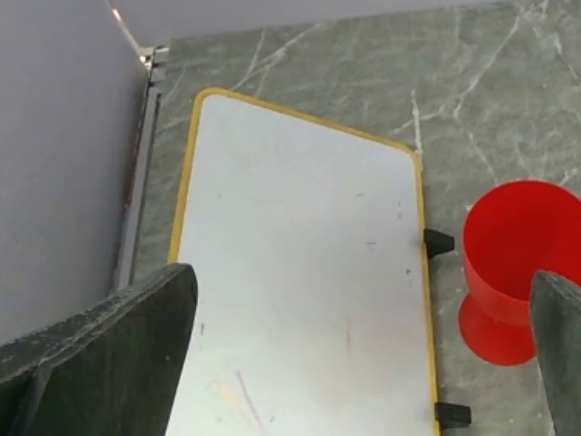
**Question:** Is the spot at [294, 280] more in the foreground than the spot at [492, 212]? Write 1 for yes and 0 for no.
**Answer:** 0

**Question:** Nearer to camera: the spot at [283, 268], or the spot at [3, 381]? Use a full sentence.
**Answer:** Checking the spot at [283, 268] against the spot at [3, 381], the one with less depth is the spot at [3, 381].

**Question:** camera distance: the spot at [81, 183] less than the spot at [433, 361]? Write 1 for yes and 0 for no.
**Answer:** 0

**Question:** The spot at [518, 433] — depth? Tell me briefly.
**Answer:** The spot at [518, 433] sits 452 millimeters from the camera.

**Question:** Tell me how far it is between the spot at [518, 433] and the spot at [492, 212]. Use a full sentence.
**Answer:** The distance from the spot at [518, 433] to the spot at [492, 212] is 188 millimeters.

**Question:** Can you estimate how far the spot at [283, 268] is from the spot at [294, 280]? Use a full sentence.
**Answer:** As the crow flies, the spot at [294, 280] to the spot at [283, 268] is 12 millimeters.

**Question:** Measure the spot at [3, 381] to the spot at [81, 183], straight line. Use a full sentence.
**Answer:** The distance from the spot at [3, 381] to the spot at [81, 183] is 536 millimeters.

